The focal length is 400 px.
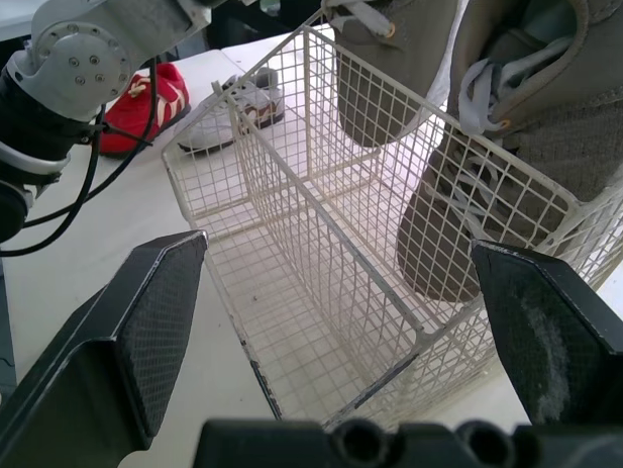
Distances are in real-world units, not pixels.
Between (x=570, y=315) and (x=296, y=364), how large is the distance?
0.263 meters

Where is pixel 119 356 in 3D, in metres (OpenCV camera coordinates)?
(-0.029, 0.018, 0.059)

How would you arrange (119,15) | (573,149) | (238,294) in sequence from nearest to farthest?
(573,149), (119,15), (238,294)

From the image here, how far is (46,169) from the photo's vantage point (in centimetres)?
24.7

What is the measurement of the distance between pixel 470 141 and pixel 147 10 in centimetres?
17.9

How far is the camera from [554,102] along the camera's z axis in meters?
0.141

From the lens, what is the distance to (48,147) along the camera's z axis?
240mm

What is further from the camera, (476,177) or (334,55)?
(334,55)

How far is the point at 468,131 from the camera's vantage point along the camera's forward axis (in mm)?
165

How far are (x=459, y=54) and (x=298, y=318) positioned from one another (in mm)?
237

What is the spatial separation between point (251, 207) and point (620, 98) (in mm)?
343

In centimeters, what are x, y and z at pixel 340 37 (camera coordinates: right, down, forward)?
(1.9, -12.8, 25.3)

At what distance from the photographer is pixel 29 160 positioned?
0.236 m

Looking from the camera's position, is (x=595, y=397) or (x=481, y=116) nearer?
(x=595, y=397)

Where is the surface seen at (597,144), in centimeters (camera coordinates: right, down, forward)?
(10.5, -3.3, 14.1)

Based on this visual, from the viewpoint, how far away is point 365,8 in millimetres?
227

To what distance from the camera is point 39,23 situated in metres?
0.203

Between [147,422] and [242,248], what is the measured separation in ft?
1.074

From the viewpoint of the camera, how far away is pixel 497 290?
87 millimetres

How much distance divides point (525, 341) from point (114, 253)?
1.296 ft

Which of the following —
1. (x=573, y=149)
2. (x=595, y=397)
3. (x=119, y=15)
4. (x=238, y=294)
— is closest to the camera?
(x=595, y=397)

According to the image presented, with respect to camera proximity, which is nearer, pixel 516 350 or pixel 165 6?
pixel 516 350

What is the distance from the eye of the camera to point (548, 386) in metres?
0.068
